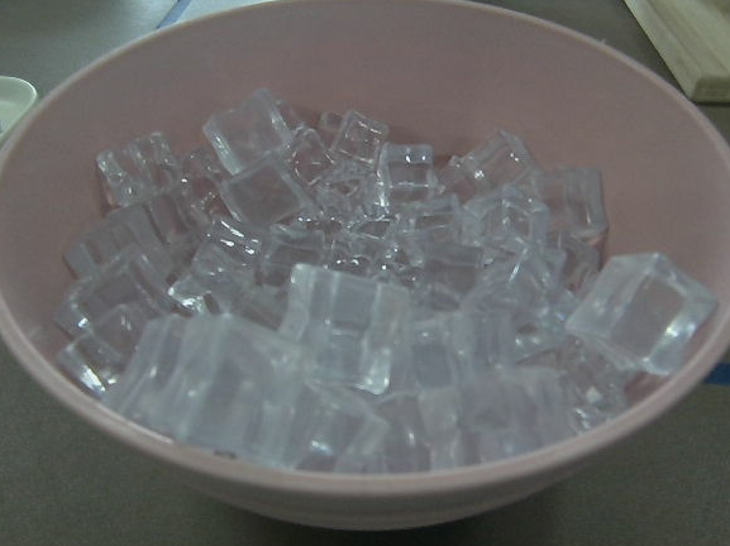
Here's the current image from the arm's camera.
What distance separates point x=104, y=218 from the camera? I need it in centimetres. About 18.3 cm.
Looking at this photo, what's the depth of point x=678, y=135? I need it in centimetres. About 17.9 cm.
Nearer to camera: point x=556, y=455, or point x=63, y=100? Point x=556, y=455.
